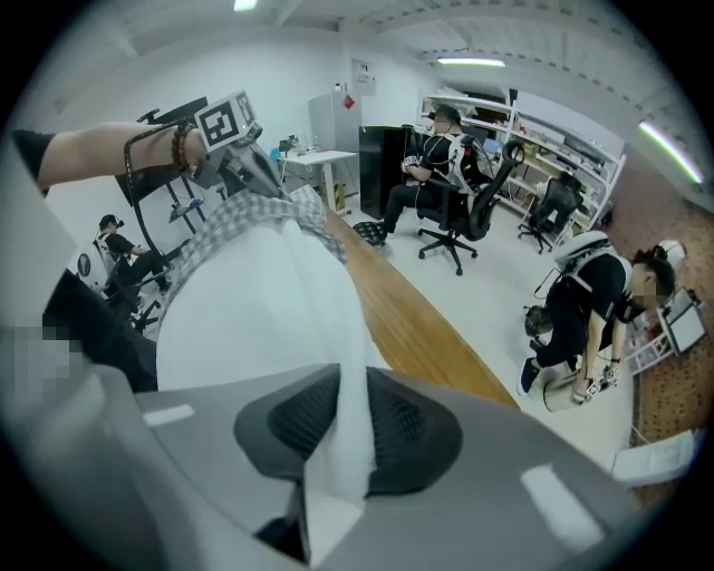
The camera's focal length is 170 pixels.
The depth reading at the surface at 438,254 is 152.3 cm.
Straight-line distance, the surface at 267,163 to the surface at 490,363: 140.4 cm.
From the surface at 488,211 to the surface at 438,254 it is 60.1 cm.
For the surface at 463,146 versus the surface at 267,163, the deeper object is the surface at 463,146.
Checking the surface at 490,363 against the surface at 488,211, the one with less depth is the surface at 490,363.
